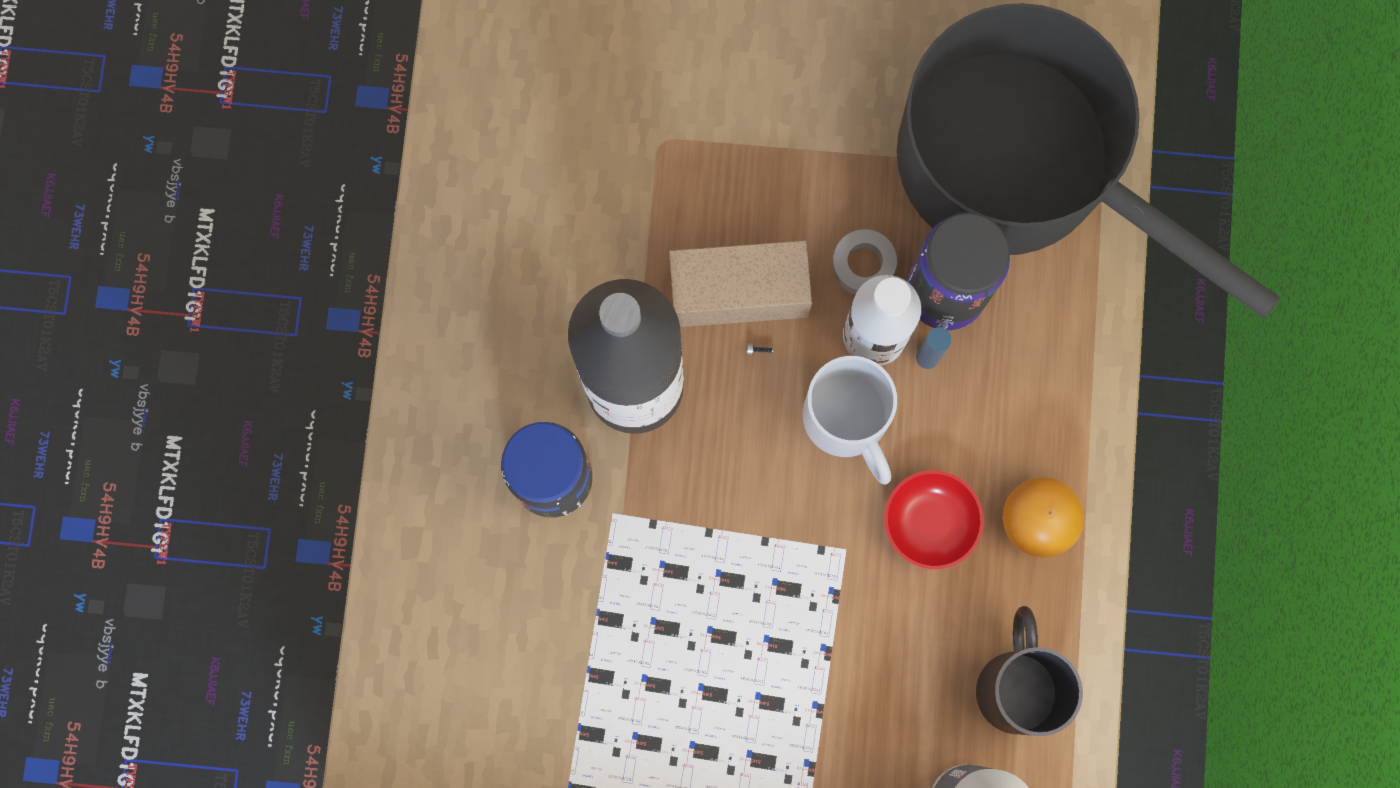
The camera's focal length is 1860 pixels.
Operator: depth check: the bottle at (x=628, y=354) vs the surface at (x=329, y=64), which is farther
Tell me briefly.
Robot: Looks like the surface at (x=329, y=64).
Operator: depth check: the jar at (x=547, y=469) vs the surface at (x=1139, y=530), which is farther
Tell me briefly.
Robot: Looks like the surface at (x=1139, y=530).
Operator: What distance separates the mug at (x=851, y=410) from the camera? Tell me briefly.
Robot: It's 167 cm away.
